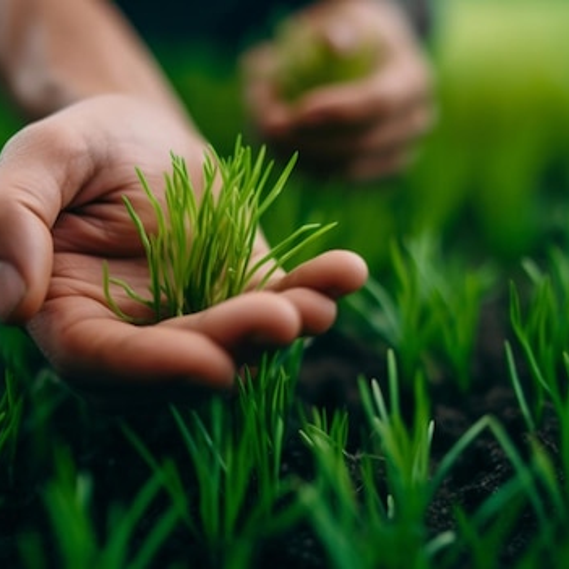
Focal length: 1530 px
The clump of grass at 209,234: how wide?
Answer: Approximately 7.5 centimetres.
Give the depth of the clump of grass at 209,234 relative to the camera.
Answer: It's roughly 48.5 centimetres from the lens.
